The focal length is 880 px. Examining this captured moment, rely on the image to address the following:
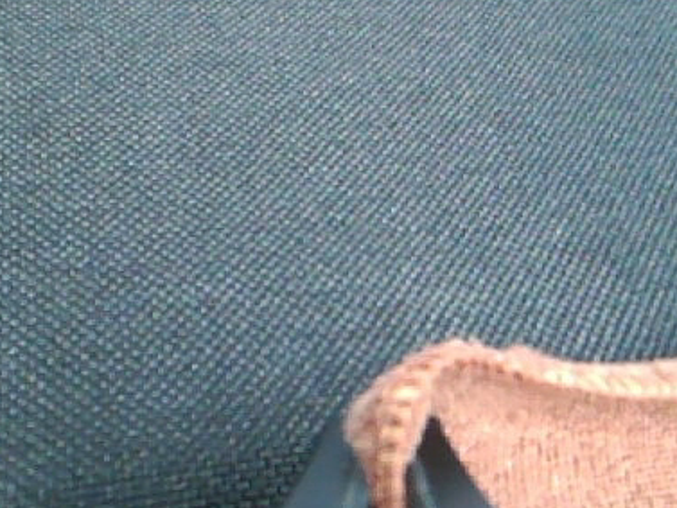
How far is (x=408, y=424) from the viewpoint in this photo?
110 mm

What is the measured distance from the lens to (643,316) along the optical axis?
0.516ft

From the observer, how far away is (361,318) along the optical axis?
0.150 meters

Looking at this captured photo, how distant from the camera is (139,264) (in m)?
0.151

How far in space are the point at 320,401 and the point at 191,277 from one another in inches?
1.22

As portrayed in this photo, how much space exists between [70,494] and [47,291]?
0.034 metres

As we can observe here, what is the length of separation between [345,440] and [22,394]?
5.5 cm

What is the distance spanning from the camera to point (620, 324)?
0.511 ft

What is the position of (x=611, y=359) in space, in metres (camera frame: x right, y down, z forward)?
(0.046, 0.018, 0.149)

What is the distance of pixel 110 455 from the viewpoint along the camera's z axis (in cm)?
13.2

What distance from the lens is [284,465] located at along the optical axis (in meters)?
0.134

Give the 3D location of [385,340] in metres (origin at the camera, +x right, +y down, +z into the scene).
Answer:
(0.008, 0.014, 0.148)

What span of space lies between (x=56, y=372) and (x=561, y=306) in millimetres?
85

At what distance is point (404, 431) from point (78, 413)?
0.054 meters

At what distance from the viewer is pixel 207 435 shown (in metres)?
0.135

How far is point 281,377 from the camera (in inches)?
5.59

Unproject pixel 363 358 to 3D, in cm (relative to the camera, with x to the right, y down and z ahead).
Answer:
(0.4, 1.7, 14.5)
